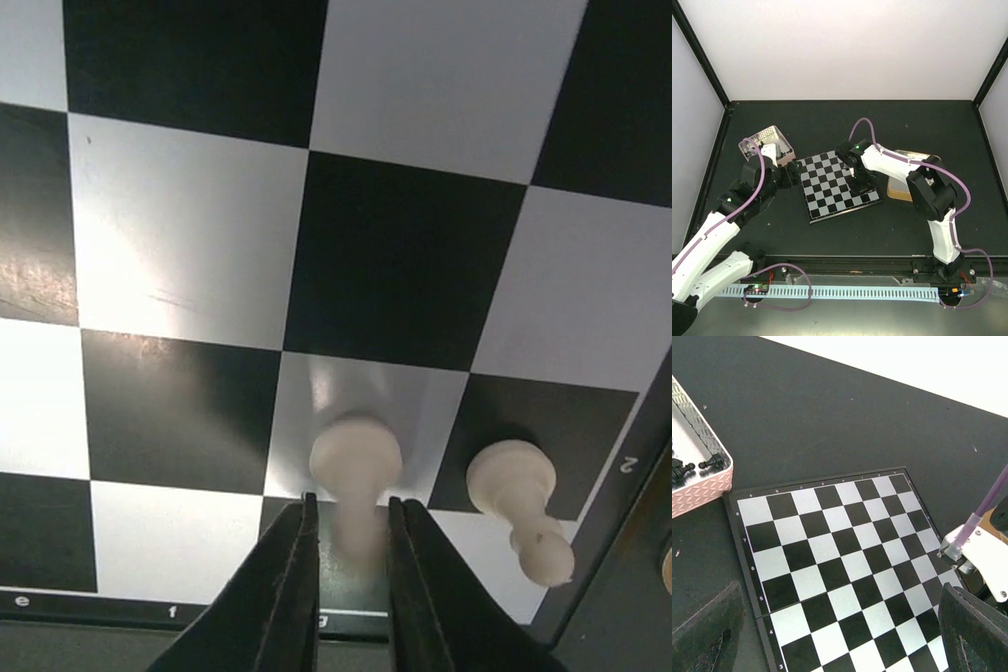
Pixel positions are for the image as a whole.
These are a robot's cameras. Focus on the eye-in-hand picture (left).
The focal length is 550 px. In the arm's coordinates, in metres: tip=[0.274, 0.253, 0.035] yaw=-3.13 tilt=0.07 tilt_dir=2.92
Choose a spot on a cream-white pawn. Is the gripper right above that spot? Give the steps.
Cream-white pawn: at (357, 460)
Where the gripper would land: (349, 493)
Error right in the image ≈ 0.001 m
Error up in the image ≈ 0.014 m
Image right, in the arm's axes = (cos(yaw), sin(yaw)) = (cos(-3.13), sin(-3.13)) = (-1.000, -0.012)
Image up, in the arm's axes = (-sin(yaw), cos(yaw)) = (0.012, -1.000)
Move = error right × image right + error up × image up = 0.001 × (-1.000, -0.012) + 0.014 × (0.012, -1.000) = (-0.001, -0.014) m
New position = tip + move = (0.274, 0.253) + (-0.001, -0.014) = (0.273, 0.239) m
Distance to move = √((-0.001)² + (-0.014)²) = 0.014 m
Lined up (within 0.02 m)? 0.014 < 0.02, so yes
